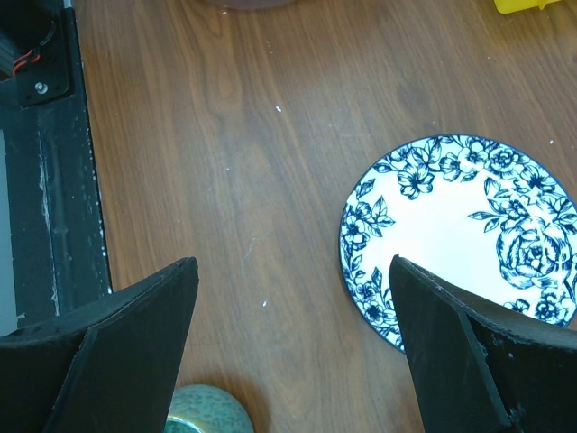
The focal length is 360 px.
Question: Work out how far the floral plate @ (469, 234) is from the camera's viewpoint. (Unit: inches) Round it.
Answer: I'd say 13 inches.

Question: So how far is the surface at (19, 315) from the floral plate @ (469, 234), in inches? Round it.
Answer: About 19 inches, straight-line.

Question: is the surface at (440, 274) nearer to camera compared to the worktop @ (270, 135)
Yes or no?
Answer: Yes.

